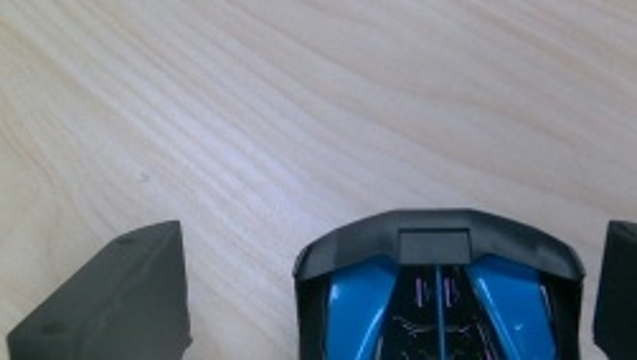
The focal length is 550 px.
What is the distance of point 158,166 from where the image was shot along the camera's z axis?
0.614ft

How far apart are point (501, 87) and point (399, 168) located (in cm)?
4.7

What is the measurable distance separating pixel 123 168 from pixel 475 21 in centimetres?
13.5

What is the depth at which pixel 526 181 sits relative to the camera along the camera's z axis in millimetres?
171

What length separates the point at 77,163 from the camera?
7.51 inches

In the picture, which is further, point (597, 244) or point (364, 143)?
point (364, 143)

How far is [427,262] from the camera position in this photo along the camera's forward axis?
0.127m

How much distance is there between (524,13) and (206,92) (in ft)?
0.388

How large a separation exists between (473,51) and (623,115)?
5.4 cm

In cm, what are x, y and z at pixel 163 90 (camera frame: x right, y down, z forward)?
(-5.5, -3.2, 20.2)

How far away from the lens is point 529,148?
0.579ft

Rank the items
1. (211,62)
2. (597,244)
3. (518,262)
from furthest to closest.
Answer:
(211,62)
(597,244)
(518,262)

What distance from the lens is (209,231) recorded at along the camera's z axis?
0.174 metres

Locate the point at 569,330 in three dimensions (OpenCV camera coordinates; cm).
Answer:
(5.7, 3.4, 12.0)

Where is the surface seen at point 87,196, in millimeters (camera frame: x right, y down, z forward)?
(-76, 6, 184)

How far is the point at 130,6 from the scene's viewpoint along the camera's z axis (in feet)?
0.730

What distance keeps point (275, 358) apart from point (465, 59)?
0.120 meters

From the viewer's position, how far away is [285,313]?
16.0 cm

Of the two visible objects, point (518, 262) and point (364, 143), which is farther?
point (364, 143)

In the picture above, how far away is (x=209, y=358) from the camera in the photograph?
0.510 ft

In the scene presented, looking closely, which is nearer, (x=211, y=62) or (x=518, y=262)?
(x=518, y=262)

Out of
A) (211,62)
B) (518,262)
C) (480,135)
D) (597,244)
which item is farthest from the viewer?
(211,62)
